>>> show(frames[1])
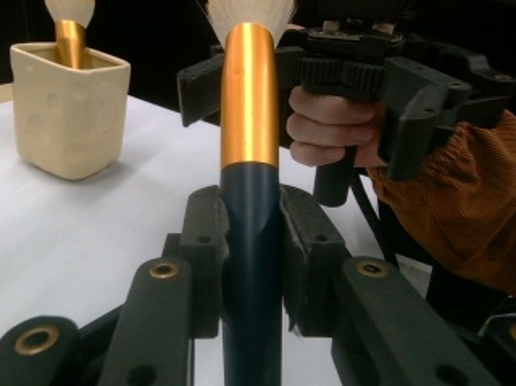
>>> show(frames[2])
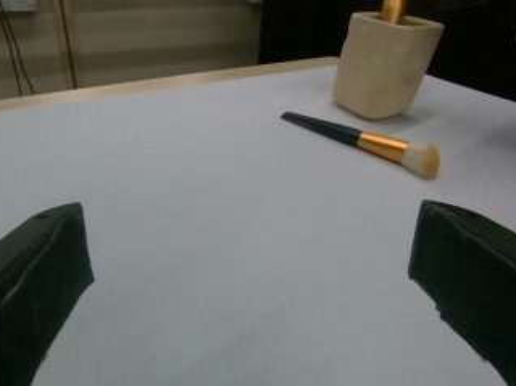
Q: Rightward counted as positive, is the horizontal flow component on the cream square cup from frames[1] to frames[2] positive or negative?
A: positive
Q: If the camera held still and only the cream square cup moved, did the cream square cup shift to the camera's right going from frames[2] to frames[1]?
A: no
